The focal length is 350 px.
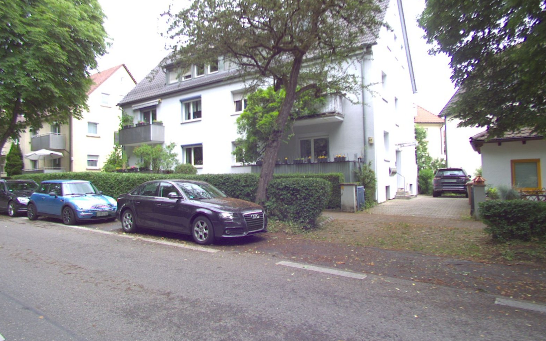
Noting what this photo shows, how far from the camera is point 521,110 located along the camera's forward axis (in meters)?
8.47

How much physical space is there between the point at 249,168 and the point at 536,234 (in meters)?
13.6

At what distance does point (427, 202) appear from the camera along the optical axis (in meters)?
15.9

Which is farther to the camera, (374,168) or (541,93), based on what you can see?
(374,168)

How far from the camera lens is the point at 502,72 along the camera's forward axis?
8.12 metres

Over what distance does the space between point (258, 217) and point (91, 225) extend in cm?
618

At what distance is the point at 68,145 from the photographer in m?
28.9

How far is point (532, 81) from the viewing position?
27.9 feet

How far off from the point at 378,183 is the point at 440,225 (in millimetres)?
5913

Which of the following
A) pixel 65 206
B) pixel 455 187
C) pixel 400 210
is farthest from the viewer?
pixel 455 187

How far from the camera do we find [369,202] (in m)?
14.3

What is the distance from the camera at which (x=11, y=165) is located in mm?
32437

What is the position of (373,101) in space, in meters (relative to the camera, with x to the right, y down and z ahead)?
(4.43, -2.99, 15.81)

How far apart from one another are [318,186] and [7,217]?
468 inches

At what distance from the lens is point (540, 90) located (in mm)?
8547

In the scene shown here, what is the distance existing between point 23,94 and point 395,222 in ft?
62.0

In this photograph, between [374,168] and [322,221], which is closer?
[322,221]

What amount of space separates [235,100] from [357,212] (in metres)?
10.1

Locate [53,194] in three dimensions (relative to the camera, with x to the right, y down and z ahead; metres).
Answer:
(-7.16, 0.75, 10.81)

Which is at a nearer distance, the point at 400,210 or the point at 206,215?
the point at 206,215

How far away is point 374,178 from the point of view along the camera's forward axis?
1459 cm

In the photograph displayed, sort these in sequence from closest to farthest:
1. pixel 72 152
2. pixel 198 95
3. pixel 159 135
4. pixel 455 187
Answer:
pixel 455 187 < pixel 198 95 < pixel 159 135 < pixel 72 152

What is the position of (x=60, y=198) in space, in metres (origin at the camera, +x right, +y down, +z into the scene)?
(-6.84, 0.89, 10.73)
